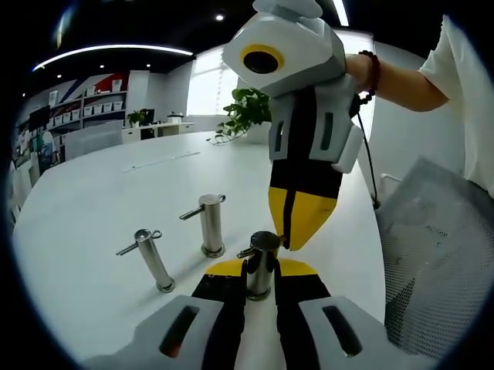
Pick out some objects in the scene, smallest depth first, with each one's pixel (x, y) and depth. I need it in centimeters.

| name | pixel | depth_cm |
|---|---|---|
| green potted plant | [250, 112] | 78.2 |
| white desk | [131, 135] | 204.2 |
| green potted plant | [136, 118] | 229.4 |

